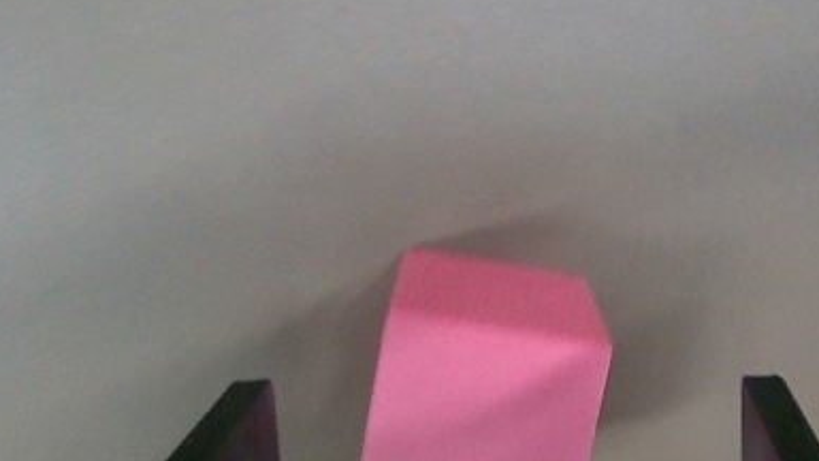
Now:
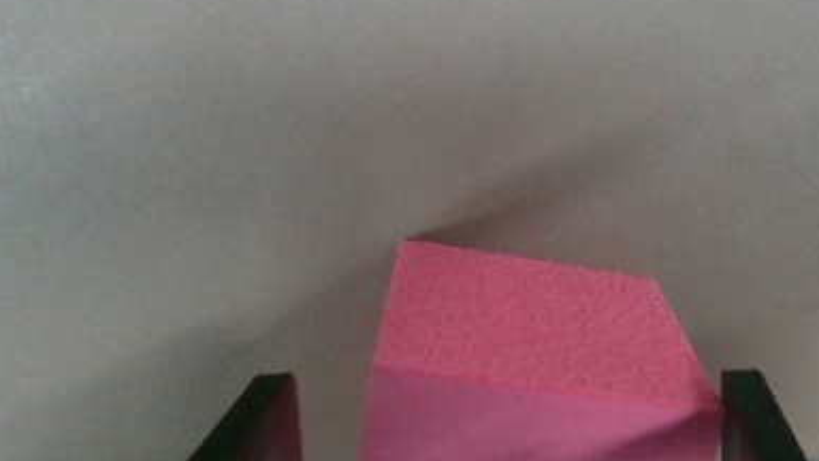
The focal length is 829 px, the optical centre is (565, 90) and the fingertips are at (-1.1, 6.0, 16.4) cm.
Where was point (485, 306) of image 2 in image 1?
[461, 288]
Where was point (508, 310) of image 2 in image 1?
[477, 291]
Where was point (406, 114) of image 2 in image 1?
[419, 162]
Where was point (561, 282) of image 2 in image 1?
[517, 276]
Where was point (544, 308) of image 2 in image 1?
[502, 290]
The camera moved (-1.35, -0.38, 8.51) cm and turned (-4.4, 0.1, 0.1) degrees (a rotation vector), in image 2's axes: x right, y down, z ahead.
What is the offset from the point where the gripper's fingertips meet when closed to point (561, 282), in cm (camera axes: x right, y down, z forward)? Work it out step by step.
Same point in image 1: (517, 276)
Lens distortion: small
Corrected for the turn = (517, 276) rotated by (4.4, -0.1, -0.1) degrees = (516, 210)
Disparity in y = 210 - 282 = -72 px
Pixels from centre = 210 - 90 = 120 px
Depth = (focal length * move down - pixels from centre * move ahead) / disparity = (829 * (-0.38) - 120 * 8.51) / (-72) = (-315.02 - 1021.2) / (-72) = -1336.22 / (-72) = 18.6 cm
Right of the camera = (x - centre x) * depth / focal length = (561 - 565) * 18.6 / 829 = -0.1 cm
Down from the camera = (y - centre y) * depth / focal length = (282 - 90) * 18.6 / 829 = 4.3 cm
Offset = (right, down, depth) - fingertips = (-0.1, 4.3, 18.6) - (-1.1, 6.0, 16.4) = (1.0, -1.7, 2.2) cm
Between the fingers? no
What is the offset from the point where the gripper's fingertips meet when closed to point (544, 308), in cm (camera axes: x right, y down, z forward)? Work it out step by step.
Same point in image 1: (502, 290)
Lens distortion: small
Corrected for the turn = (502, 290) rotated by (4.4, -0.1, -0.1) degrees = (502, 224)
Disparity in y = 224 - 308 = -84 px
Pixels from centre = 224 - 90 = 134 px
Depth = (focal length * move down - pixels from centre * move ahead) / disparity = (829 * (-0.38) - 134 * 8.51) / (-84) = (-315.02 - 1140.34) / (-84) = -1455.36 / (-84) = 17.3 cm
Right of the camera = (x - centre x) * depth / focal length = (544 - 565) * 17.3 / 829 = -0.4 cm
Down from the camera = (y - centre y) * depth / focal length = (308 - 90) * 17.3 / 829 = 4.5 cm
Offset = (right, down, depth) - fingertips = (-0.4, 4.5, 17.3) - (-1.1, 6.0, 16.4) = (0.7, -1.5, 0.9) cm
Between the fingers? maybe
